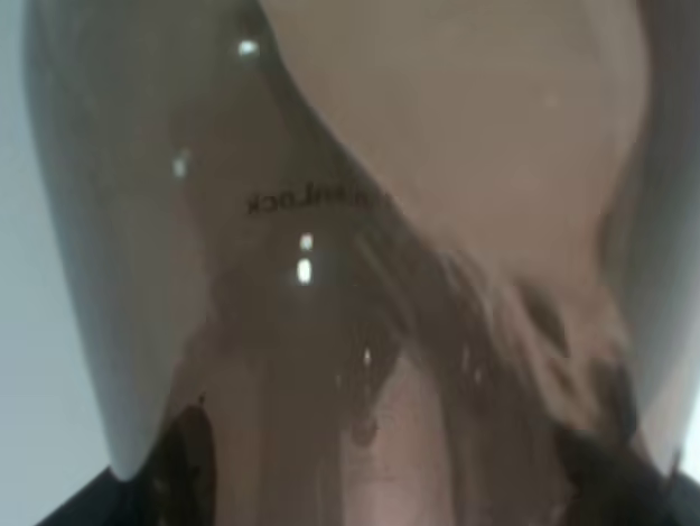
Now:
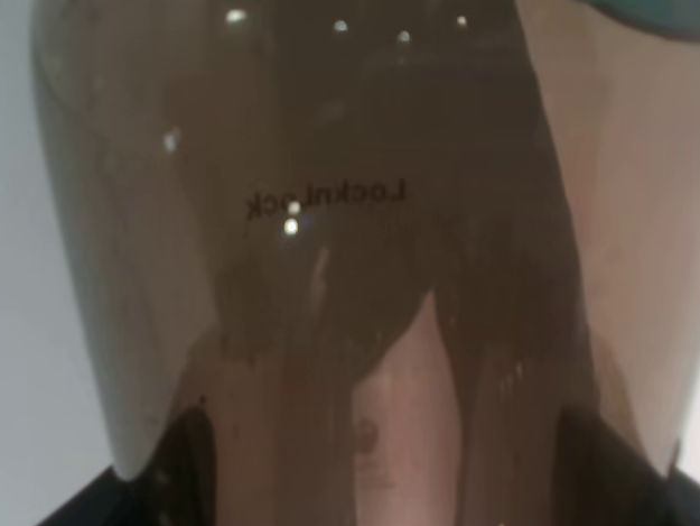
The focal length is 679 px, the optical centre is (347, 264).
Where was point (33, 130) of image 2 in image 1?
out of view
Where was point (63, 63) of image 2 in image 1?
out of view
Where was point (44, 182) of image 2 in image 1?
out of view
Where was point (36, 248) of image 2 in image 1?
out of view
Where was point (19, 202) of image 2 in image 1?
out of view
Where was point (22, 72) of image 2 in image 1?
out of view
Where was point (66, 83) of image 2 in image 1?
out of view
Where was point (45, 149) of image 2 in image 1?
out of view
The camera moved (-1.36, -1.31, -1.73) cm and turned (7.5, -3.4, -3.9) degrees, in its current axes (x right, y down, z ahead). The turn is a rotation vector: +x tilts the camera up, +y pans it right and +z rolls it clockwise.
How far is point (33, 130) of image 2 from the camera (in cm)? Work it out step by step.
In image 1: out of view, so can't triangulate
Estimated depth ≈ 27.9 cm
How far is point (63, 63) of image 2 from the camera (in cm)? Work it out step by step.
In image 1: out of view, so can't triangulate
Estimated depth ≈ 27.6 cm
